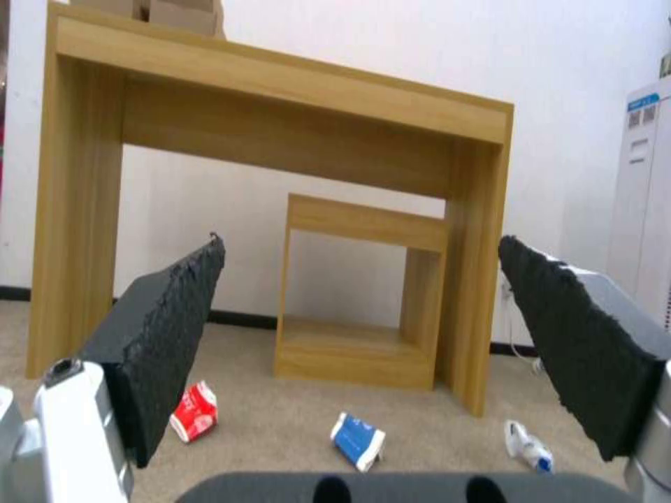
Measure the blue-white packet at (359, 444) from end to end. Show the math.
Actual span ≈ 12.5 cm
Opposite edges: (332, 430), (381, 456)
Span in the image = √((381 − 332)² + (456 − 430)²) = 55 px
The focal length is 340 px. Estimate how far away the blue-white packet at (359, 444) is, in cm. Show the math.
Depth = focal length × actual span ÷ span in the image = 340 × 12.5 ÷ 55 = 77.3 cm
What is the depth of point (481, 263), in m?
1.145
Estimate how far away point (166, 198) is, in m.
1.575
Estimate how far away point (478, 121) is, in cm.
108.4
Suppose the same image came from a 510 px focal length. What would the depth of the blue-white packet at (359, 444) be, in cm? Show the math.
Depth = focal length × actual span ÷ span in the image = 510 × 12.5 ÷ 55 = 115.9 cm
